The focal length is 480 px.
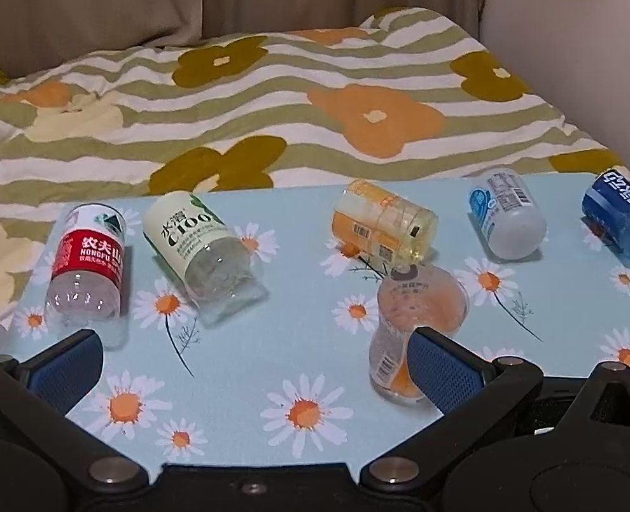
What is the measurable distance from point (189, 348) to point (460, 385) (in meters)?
0.281

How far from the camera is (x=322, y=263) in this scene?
425mm

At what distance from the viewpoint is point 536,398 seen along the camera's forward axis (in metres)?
0.095

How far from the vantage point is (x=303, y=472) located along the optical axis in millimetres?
64

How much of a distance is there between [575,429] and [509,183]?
15.36 inches

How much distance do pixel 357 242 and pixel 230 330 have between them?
13.2 centimetres

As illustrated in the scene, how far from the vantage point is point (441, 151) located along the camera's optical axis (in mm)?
879

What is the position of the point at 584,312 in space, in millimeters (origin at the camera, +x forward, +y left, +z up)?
(385, -249, -54)

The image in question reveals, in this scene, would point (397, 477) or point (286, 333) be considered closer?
point (397, 477)

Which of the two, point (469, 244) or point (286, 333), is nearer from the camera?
point (286, 333)

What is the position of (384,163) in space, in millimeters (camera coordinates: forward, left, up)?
(853, -128, 166)

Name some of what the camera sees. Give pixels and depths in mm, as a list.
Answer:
- green-label cup [204, 249]: 356 mm
- blue cup [624, 214]: 408 mm
- orange cup [426, 297]: 293 mm
- yellow cup [385, 223]: 389 mm
- white cup [506, 214]: 400 mm
- red-label cup [90, 271]: 340 mm

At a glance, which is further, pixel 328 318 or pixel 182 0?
pixel 182 0

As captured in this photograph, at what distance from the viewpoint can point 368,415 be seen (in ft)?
1.058

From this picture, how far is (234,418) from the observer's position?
1.047 feet

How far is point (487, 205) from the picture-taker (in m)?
0.420

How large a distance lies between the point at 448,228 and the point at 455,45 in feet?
3.090

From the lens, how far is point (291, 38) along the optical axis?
1.214 metres
